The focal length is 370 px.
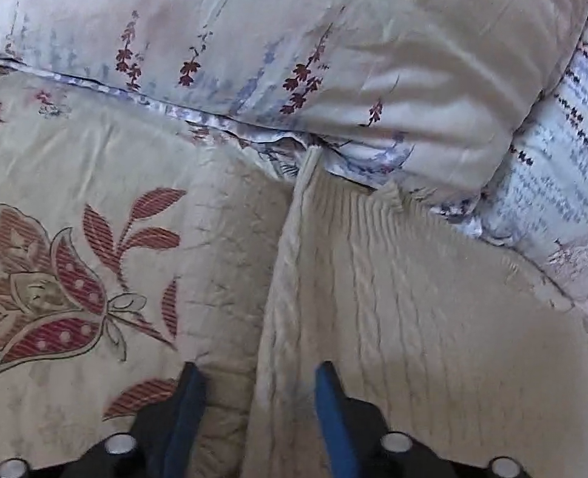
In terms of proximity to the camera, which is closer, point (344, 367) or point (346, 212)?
point (344, 367)

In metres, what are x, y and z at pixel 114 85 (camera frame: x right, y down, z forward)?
(-0.113, -0.103, 0.208)

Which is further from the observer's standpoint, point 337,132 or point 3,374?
point 337,132

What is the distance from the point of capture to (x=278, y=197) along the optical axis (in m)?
0.215

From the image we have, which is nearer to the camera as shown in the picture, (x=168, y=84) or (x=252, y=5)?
(x=252, y=5)

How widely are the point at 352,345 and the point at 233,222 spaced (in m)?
0.083

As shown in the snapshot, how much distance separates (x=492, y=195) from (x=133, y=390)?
39.2cm

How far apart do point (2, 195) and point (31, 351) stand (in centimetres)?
8.1

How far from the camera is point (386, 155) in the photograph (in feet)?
0.884

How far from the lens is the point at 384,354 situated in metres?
0.171

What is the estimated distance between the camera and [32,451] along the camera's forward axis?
8.3 cm

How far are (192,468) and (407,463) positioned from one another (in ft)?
0.214

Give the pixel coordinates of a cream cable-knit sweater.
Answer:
(415, 312)

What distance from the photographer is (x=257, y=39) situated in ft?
0.619

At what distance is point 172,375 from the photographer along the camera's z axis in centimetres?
13.0

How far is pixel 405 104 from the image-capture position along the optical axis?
24.1 cm

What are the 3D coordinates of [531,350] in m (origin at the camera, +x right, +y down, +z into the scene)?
(0.227, 0.096, 0.288)

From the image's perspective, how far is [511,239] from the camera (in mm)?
402
